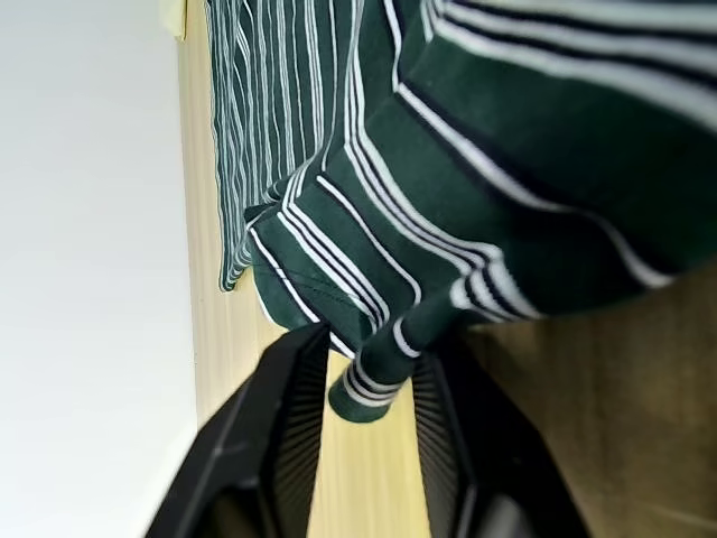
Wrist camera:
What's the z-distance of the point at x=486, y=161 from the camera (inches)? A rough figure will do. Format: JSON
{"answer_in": 3}
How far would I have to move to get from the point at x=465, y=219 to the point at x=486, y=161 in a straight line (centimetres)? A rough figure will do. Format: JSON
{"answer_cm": 1}
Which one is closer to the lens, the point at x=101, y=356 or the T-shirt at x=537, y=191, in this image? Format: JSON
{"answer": "T-shirt at x=537, y=191"}
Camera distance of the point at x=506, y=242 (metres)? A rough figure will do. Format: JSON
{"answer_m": 0.07}
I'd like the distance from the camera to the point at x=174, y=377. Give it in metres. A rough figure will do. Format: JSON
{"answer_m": 0.59}
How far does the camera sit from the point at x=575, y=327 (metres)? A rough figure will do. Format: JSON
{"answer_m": 0.07}
